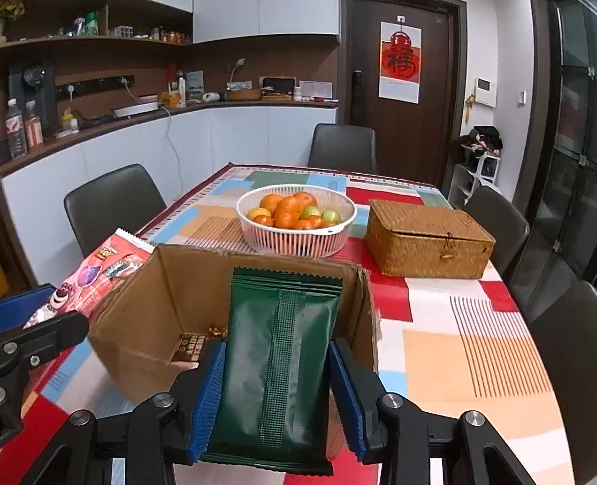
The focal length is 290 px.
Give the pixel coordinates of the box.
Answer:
(132, 343)

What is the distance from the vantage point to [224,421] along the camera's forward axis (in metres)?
0.092

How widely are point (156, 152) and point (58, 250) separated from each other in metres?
0.773

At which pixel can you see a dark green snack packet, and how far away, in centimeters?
(279, 367), 10.6 centimeters

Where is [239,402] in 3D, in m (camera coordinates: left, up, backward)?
(0.022, -0.060, -0.096)

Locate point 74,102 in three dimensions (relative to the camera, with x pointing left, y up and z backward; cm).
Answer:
(118.5, 80.8, -108.3)

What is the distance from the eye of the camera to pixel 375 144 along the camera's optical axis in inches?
63.89

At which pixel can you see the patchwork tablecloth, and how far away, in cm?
(461, 357), 35.7 cm

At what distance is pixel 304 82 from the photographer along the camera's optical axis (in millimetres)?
1914

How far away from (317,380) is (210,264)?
0.741 feet

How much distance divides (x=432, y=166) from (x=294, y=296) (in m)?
2.522

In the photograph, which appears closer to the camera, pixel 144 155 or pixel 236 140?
pixel 144 155

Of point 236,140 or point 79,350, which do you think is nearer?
point 79,350

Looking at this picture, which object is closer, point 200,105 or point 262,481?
point 262,481

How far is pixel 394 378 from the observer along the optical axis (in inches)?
13.05

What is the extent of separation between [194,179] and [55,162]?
1.095 metres

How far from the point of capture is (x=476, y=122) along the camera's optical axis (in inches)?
71.94

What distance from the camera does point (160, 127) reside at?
136.6cm

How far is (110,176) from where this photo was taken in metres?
0.801

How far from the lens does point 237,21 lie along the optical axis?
1.509 meters

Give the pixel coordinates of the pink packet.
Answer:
[94, 279]
